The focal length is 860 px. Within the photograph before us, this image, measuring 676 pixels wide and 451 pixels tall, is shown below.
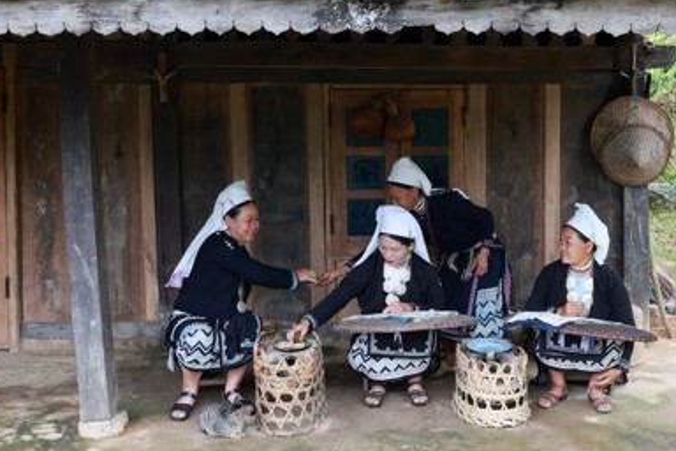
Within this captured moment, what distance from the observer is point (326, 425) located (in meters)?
4.89

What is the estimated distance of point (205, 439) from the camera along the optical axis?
473cm

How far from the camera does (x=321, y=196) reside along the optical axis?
6.24 meters

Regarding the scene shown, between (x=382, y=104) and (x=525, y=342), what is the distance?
1.95 m

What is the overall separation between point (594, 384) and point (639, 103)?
204cm

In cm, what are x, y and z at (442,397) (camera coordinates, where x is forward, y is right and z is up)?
(531, 64, -103)

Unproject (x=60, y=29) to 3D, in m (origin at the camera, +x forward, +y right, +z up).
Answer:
(3.60, -1.16, 0.83)

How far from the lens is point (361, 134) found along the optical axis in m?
6.18

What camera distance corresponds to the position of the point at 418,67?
604cm

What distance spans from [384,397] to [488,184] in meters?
1.83

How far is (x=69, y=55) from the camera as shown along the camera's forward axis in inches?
173

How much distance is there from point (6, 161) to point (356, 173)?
2496 mm

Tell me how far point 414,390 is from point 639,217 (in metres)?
2.26

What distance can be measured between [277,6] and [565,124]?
3302mm

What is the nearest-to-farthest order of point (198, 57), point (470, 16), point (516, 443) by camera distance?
point (470, 16)
point (516, 443)
point (198, 57)

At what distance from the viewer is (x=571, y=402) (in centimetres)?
523

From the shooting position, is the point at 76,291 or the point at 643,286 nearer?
the point at 76,291

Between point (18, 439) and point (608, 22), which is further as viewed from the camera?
point (18, 439)

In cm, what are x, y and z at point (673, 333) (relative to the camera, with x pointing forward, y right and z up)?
(666, 259, -83)

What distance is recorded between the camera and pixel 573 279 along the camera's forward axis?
520cm

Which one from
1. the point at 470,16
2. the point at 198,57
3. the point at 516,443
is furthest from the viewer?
the point at 198,57

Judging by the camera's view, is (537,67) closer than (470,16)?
No

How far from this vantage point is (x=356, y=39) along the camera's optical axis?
19.6ft
